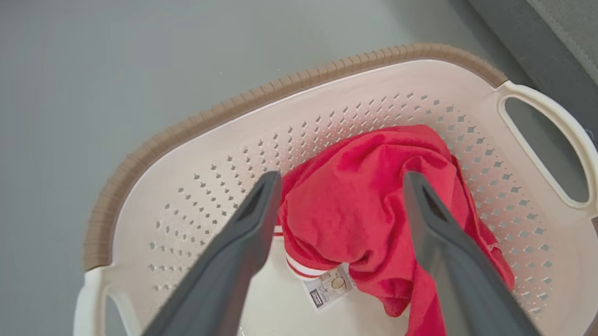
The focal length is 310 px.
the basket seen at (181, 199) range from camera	7.6 inches
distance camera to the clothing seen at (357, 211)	8.4 inches
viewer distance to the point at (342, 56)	14.0 inches
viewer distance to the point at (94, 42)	12.5 inches
